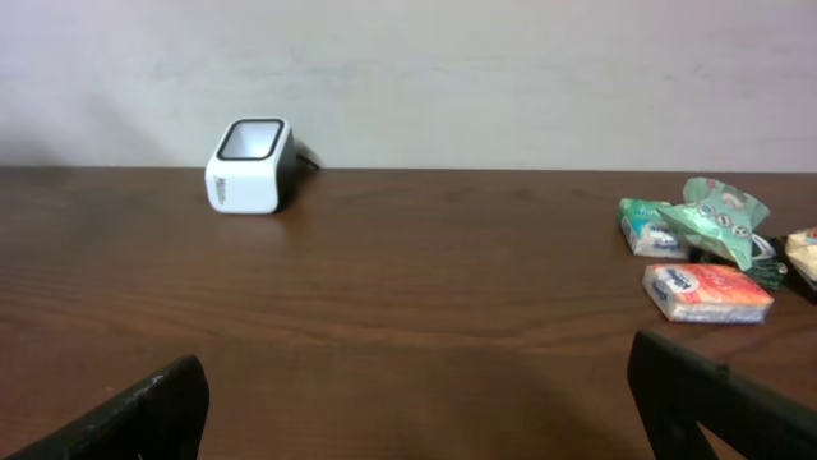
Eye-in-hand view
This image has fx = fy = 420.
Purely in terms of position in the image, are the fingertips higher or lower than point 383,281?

lower

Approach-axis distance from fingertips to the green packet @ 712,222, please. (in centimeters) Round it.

26 centimeters

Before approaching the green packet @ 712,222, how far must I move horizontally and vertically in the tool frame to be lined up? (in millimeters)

266 millimeters to the right, 73 millimeters down

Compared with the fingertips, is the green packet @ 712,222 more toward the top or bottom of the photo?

top

